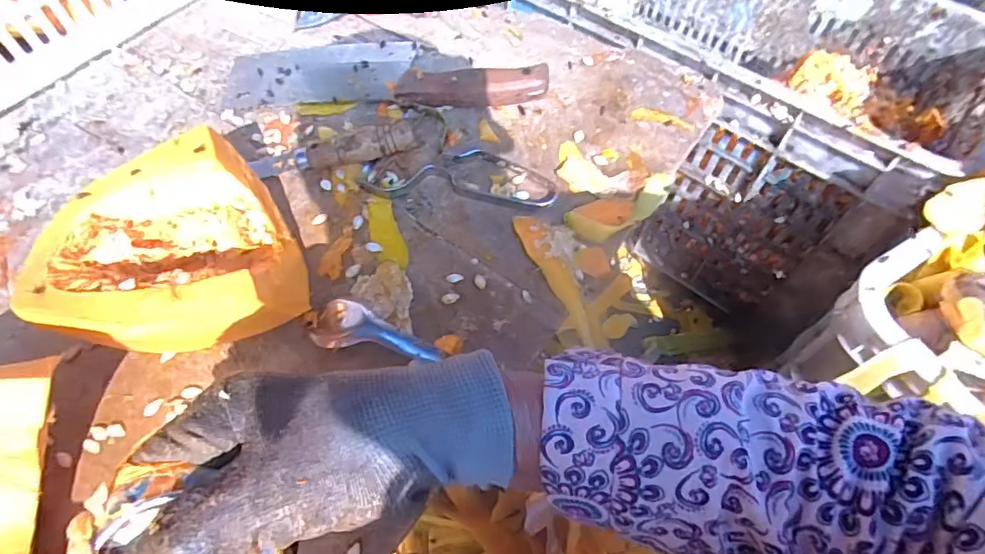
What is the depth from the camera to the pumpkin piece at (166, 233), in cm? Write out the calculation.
Opposite edges: (18, 318), (270, 193)
True size across the line of sight ≈ 17.3 cm
Apparent size = √((270 − 18)² + (318 − 193)²) = 281 px
Focal length ≈ 520 px
Distance from the camera = focal length × true size ÷ apparent size = 520 × 17.3 ÷ 281 = 32.0 cm
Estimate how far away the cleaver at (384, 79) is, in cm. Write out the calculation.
Opposite edges: (228, 75), (548, 73)
True size across the line of sight ≈ 28.1 cm
Apparent size = √((548 − 228)² + (75 − 73)²) = 320 px
Distance from the camera = focal length × true size ÷ apparent size = 520 × 28.1 ÷ 320 = 45.7 cm
